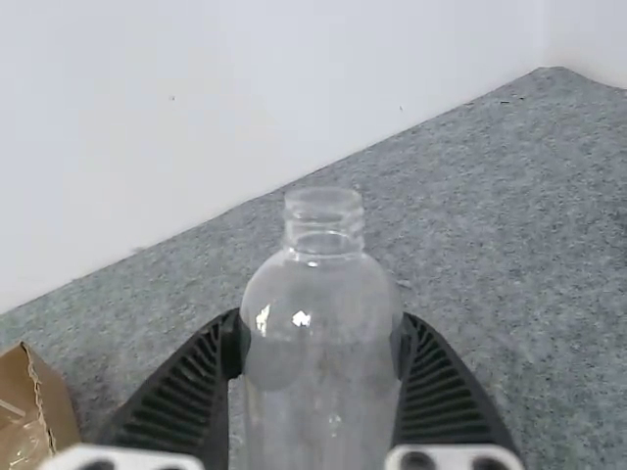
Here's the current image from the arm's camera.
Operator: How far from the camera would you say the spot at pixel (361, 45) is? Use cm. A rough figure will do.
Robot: 47
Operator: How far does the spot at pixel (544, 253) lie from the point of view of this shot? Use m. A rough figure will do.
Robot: 0.32
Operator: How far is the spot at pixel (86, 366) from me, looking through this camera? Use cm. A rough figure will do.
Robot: 36
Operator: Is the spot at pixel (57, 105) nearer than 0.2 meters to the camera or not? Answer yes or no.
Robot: no
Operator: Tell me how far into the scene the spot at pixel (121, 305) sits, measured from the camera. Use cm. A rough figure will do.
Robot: 41
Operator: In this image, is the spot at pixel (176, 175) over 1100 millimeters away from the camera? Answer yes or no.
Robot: no
